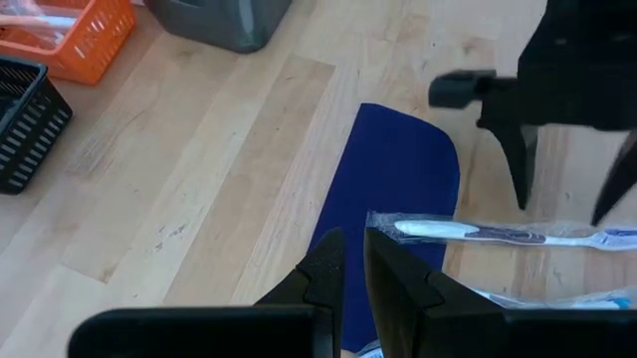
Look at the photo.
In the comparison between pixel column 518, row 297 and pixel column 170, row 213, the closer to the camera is pixel column 518, row 297.
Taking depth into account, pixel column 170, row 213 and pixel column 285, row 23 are 21.8 cm apart.
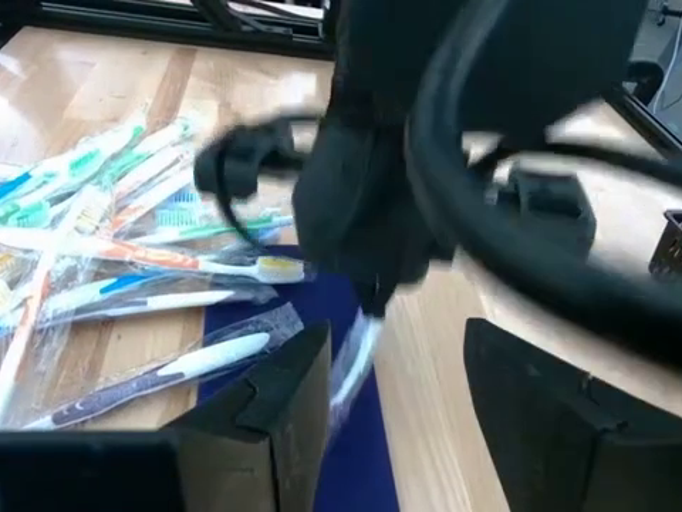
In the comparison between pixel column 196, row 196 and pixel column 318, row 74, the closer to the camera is pixel column 196, row 196.
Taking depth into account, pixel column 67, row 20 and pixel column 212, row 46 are 15.6 cm apart.
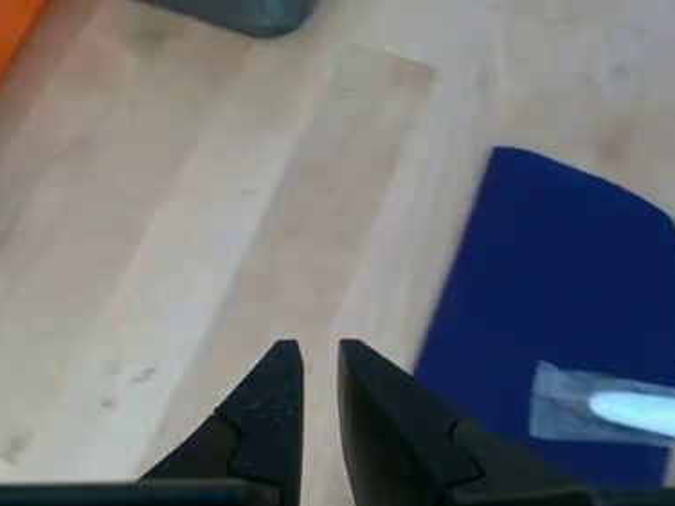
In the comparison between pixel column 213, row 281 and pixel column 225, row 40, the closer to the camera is pixel column 213, row 281.
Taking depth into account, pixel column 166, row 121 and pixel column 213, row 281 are 8.9 cm apart.
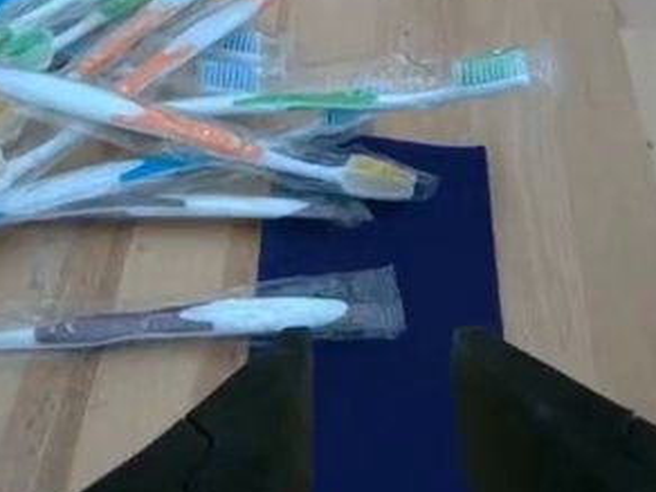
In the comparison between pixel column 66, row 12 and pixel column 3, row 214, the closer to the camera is pixel column 3, row 214.
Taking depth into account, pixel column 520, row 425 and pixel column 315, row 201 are 22.2 cm apart.
